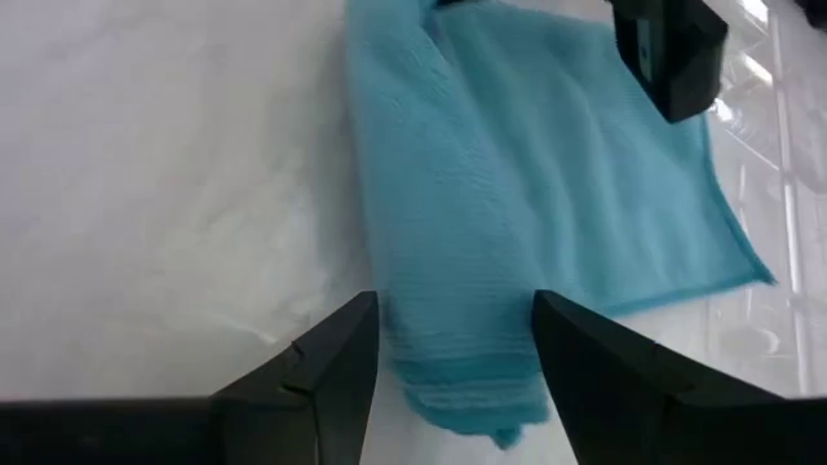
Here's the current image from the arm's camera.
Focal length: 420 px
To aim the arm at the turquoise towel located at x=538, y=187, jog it 1.6 inches to the right and 0.5 inches up.
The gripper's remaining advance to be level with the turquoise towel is 3.1 inches.
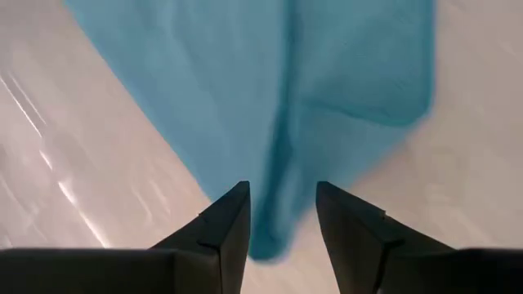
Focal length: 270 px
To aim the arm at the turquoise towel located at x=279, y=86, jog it 0.0 inches to the left and 1.4 inches up.
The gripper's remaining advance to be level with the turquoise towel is 3.3 inches.
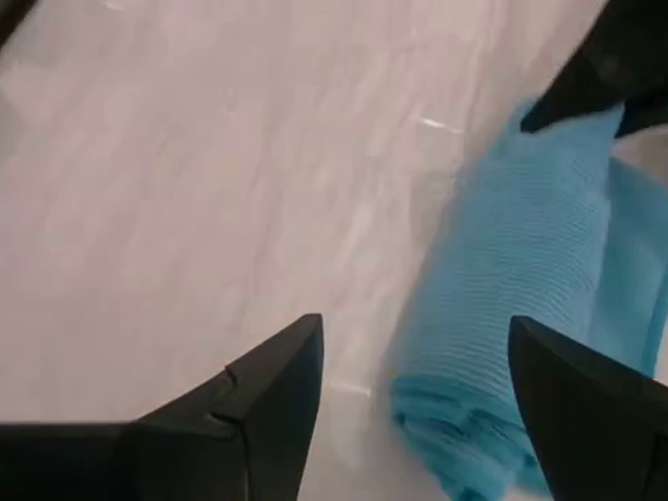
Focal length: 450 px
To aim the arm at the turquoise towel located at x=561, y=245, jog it 2.1 inches to the right and 0.2 inches up.
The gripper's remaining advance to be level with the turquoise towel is 1.9 inches.
